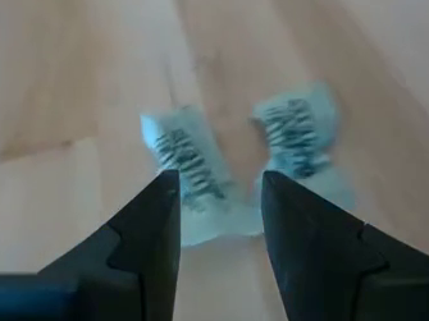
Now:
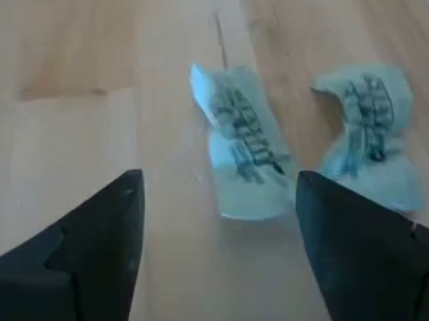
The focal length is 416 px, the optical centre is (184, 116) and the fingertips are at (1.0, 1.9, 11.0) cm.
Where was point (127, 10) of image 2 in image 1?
[87, 66]
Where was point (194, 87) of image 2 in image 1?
[144, 130]
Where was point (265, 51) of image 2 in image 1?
[209, 88]
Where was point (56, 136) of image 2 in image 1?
[32, 190]
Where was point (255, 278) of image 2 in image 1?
[204, 295]
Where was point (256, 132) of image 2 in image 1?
[197, 165]
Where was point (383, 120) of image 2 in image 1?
[306, 139]
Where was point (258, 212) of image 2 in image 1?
[198, 237]
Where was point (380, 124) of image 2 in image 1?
[305, 143]
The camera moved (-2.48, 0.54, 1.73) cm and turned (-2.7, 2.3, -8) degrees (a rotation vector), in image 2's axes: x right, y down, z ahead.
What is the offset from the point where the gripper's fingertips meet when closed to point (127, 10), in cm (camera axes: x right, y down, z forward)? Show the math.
In image 1: (87, 66)
Lens distortion: small
Corrected for the turn = (87, 66) rotated by (2.7, -2.3, 8) degrees = (78, 31)
Disparity in x = 78 - 127 = -49 px
Pixels from centre = 78 - 184 = -106 px
Depth = (focal length · move right - pixels from centre · move ahead) / disparity = (416 · (-2.48) - (-106) · 1.73) / (-49) = (-1031.68 - (-183.38)) / (-49) = -848.3 / (-49) = 17.3 cm
Right of the camera = (x - centre x) · depth / focal length = (127 - 184) · 17.3 / 416 = -2.4 cm
Down from the camera = (y - centre y) · depth / focal length = (10 - 116) · 17.3 / 416 = -4.4 cm
From the fingertips = (right, down, depth) - fingertips = (-2.4, -4.4, 17.3) - (1.0, 1.9, 11.0) = (-3.4, -6.3, 6.3) cm
Between the fingers? no
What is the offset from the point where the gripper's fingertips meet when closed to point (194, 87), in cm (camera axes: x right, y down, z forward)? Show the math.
In image 1: (144, 130)
Lens distortion: small
Corrected for the turn = (144, 130) rotated by (2.7, -2.3, 8) degrees = (127, 104)
Disparity in x = 127 - 194 = -67 px
Pixels from centre = 127 - 184 = -57 px
Depth = (focal length · move right - pixels from centre · move ahead) / disparity = (416 · (-2.48) - (-57) · 1.73) / (-67) = (-1031.68 - (-98.61)) / (-67) = -933.07 / (-67) = 13.9 cm
Right of the camera = (x - centre x) · depth / focal length = (194 - 184) · 13.9 / 416 = 0.3 cm
Down from the camera = (y - centre y) · depth / focal length = (87 - 116) · 13.9 / 416 = -1.0 cm
From the fingertips = (right, down, depth) - fingertips = (0.3, -1.0, 13.9) - (1.0, 1.9, 11.0) = (-0.7, -2.9, 2.9) cm
Between the fingers? no
